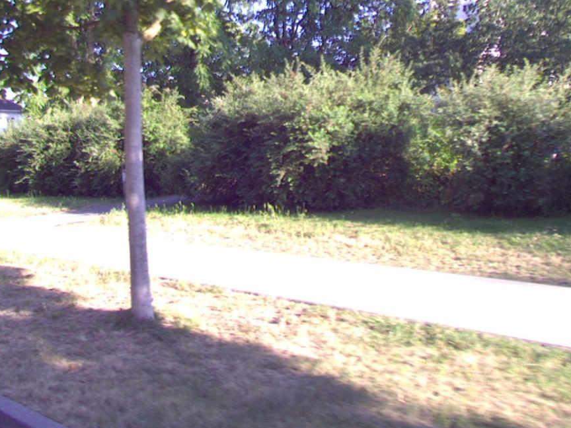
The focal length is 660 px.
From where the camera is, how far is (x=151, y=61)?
17.4 ft

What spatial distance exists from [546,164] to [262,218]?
15.5ft

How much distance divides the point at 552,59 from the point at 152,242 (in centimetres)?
3586

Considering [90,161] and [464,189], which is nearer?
[464,189]

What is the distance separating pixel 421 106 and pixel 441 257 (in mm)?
3837

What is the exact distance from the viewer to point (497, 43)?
45.9 metres

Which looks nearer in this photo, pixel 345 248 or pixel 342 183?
pixel 345 248

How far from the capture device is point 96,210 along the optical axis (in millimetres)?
15342

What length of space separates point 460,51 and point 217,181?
39.3 m

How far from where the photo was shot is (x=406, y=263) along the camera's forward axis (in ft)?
25.9

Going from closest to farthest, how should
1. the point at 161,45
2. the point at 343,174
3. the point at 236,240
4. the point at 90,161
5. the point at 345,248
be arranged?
1. the point at 161,45
2. the point at 345,248
3. the point at 236,240
4. the point at 343,174
5. the point at 90,161

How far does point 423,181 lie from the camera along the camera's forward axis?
37.6 feet

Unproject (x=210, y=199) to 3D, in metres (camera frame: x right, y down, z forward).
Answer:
(-1.49, -0.29, 13.00)

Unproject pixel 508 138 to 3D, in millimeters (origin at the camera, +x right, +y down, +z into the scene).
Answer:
(3072, -1024, 9233)

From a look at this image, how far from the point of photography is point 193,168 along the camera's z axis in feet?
44.4

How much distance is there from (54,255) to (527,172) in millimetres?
6720

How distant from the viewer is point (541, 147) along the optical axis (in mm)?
9449

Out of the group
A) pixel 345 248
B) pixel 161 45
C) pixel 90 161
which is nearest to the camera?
pixel 161 45

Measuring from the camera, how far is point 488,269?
24.2 feet

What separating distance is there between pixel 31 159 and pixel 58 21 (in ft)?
47.6

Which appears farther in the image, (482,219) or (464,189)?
(464,189)

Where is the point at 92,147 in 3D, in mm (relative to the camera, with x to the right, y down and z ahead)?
(-4994, -1654, 16685)

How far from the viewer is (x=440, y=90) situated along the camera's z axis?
466 inches
